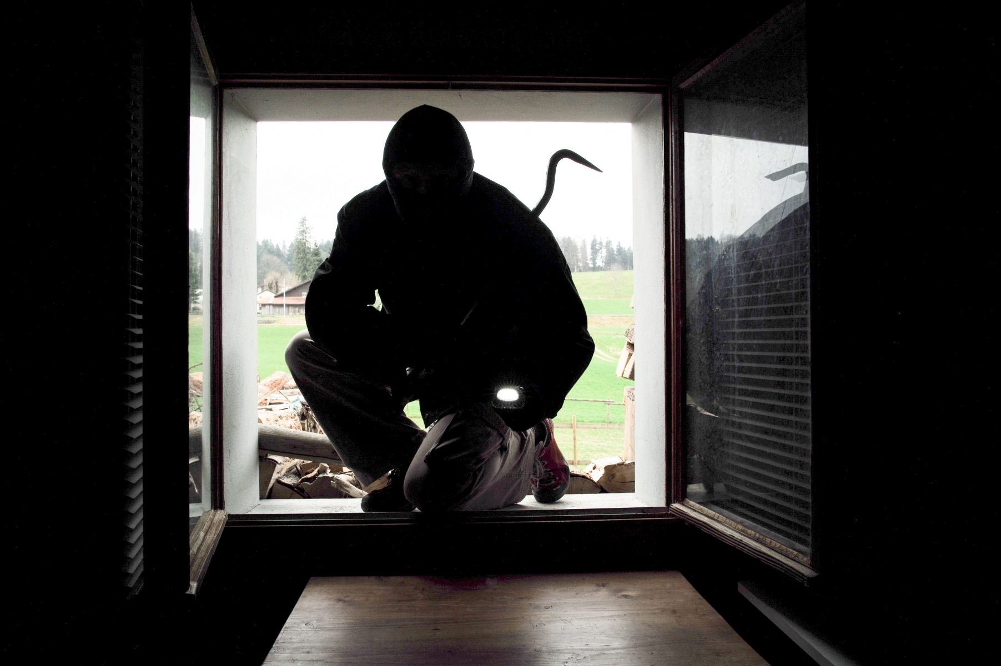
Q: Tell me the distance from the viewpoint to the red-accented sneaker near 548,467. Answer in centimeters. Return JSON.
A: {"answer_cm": 149.8}
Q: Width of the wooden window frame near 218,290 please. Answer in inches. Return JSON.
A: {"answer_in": 38.2}
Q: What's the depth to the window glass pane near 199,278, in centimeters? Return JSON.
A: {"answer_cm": 122.8}
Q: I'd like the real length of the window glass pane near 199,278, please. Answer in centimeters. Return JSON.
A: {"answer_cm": 92.4}
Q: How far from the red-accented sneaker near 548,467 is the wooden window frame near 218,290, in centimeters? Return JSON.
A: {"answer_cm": 83.4}
